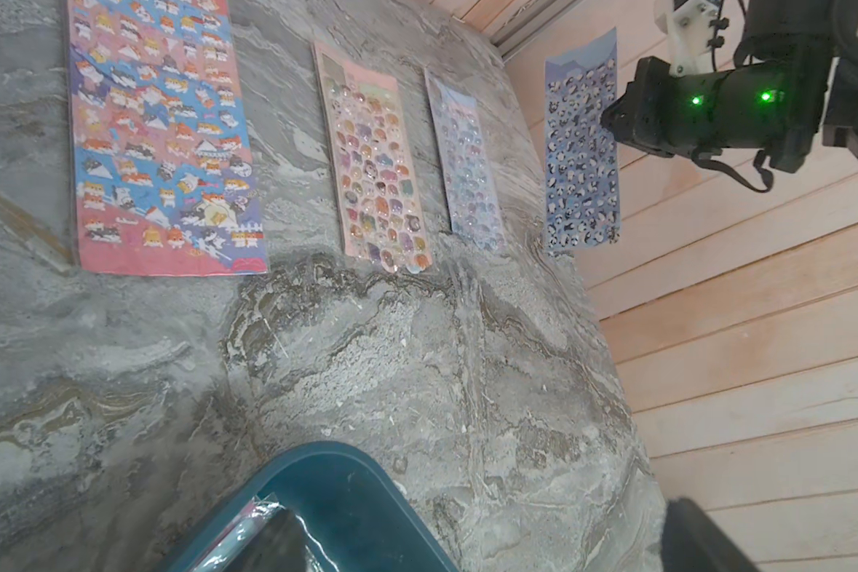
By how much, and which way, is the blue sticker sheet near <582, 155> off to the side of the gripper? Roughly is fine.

0.09 meters to the right.

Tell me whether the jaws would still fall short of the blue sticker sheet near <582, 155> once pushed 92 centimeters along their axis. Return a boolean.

False

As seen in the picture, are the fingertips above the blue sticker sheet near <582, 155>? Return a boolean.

False.

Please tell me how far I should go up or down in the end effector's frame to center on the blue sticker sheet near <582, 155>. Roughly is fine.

0.05 meters down.

